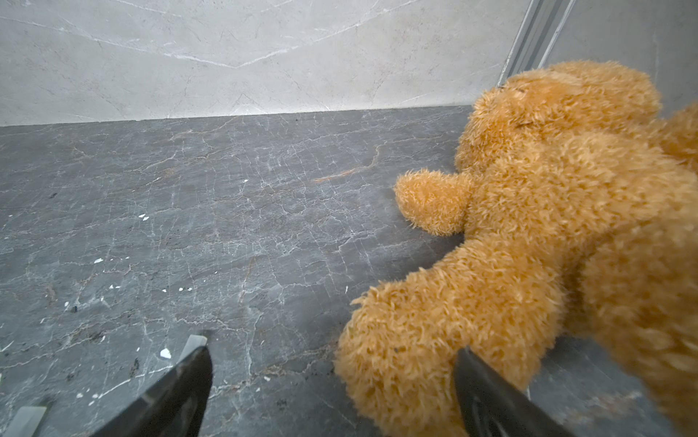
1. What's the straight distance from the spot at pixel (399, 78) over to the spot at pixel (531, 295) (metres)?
about 0.384 m
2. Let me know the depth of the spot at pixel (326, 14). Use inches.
about 13.8 in
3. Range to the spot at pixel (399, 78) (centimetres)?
about 40.7 cm
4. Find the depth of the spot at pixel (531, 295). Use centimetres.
about 11.9 cm
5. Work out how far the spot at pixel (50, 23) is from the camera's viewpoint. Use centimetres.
about 34.4 cm
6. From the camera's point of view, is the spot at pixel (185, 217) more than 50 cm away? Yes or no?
no
